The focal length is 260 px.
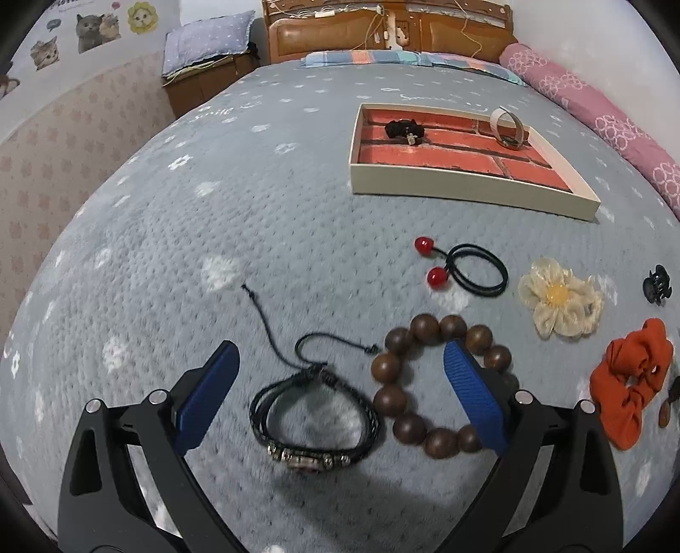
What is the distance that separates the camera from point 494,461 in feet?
0.340

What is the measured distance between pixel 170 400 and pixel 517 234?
0.939ft

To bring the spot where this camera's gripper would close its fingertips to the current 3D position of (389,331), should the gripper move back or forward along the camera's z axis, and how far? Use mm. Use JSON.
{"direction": "forward", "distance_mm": 39}

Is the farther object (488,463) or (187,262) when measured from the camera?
(187,262)

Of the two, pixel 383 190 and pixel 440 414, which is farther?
pixel 383 190

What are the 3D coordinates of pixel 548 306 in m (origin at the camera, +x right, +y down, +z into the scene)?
(0.159, 0.026, 0.152)

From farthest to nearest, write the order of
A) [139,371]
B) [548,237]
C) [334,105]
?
[334,105], [548,237], [139,371]

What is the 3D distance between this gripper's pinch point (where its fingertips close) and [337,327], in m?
0.043

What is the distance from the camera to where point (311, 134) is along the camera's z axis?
38.1 centimetres

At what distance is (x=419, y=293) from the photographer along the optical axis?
0.610ft

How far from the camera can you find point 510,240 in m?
0.210

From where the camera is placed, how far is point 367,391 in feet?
0.475

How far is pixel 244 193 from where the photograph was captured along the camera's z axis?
0.914 feet

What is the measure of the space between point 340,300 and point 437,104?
54.7 centimetres

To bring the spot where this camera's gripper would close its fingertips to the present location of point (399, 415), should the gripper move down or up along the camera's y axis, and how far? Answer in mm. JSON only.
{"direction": "down", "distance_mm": 43}

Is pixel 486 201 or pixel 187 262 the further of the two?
pixel 486 201

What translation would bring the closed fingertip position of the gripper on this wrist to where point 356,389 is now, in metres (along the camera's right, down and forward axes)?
(0.010, 0.035, 0.016)

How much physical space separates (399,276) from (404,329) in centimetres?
5.4

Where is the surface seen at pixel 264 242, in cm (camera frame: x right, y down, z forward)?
(-6.6, -2.6, 22.7)

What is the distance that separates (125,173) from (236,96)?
49.9 cm

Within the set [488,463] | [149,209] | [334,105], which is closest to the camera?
[488,463]

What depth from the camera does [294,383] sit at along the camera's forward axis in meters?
0.141

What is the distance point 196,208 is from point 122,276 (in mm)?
118

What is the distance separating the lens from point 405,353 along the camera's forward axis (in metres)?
0.149

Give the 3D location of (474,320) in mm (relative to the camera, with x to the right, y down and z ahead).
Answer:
(96, 34, 168)

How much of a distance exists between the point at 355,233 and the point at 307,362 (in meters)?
0.119

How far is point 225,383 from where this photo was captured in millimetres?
94
